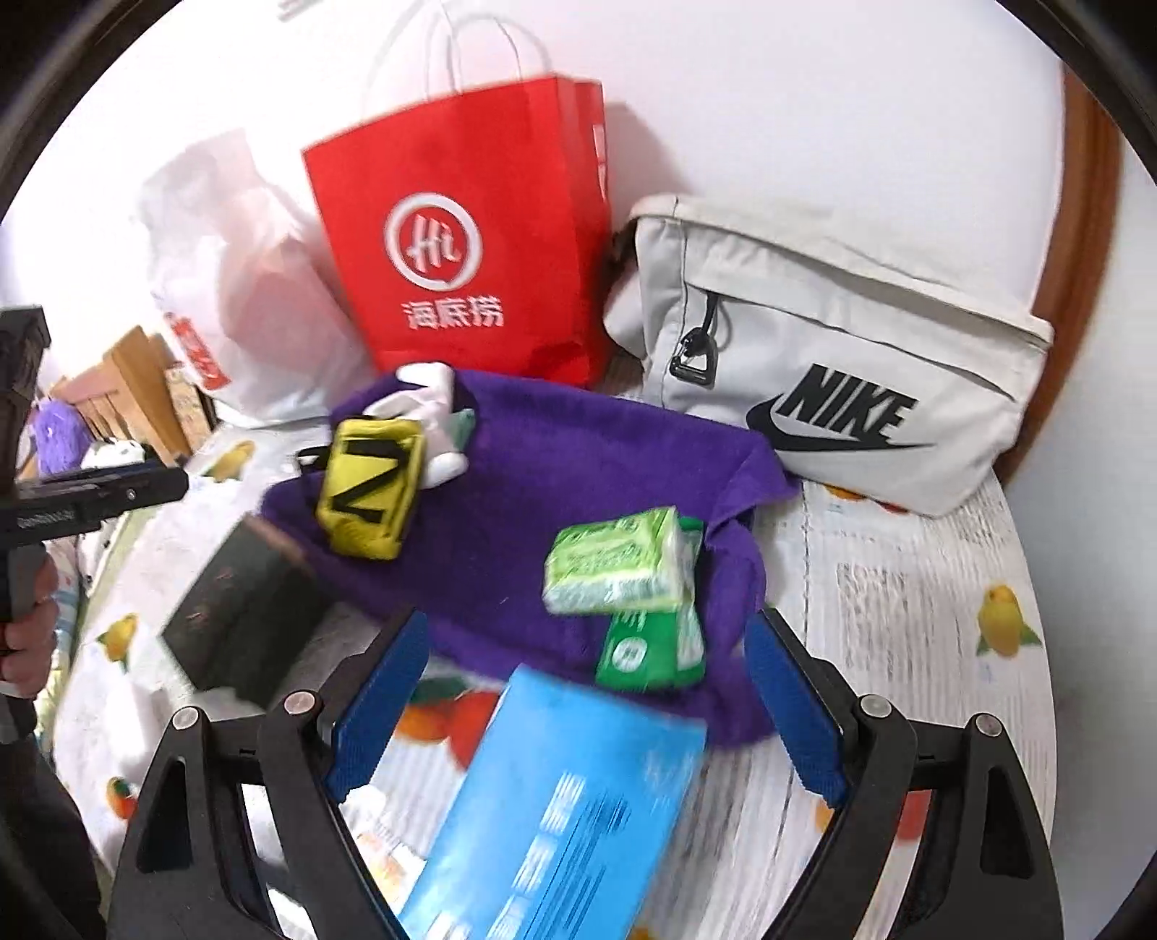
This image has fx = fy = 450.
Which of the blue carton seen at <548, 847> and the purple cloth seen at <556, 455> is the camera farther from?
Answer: The purple cloth is farther.
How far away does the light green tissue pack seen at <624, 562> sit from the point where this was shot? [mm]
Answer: Estimated at 228 millimeters.
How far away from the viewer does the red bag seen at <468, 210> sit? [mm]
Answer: The red bag seen at <468, 210> sits about 266 millimeters away.
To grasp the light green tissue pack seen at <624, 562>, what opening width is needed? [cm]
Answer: Probably around 4.9 centimeters.
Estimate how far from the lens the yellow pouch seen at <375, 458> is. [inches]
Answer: About 11.7 inches.
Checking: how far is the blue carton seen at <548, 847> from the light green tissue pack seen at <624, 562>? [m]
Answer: Around 0.143 meters, point to point.
